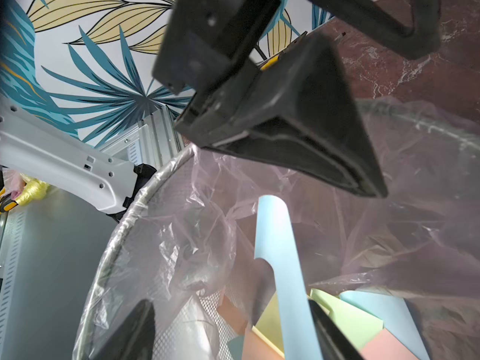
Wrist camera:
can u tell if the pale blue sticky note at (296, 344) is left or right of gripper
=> right
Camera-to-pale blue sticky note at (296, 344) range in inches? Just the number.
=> 3.3
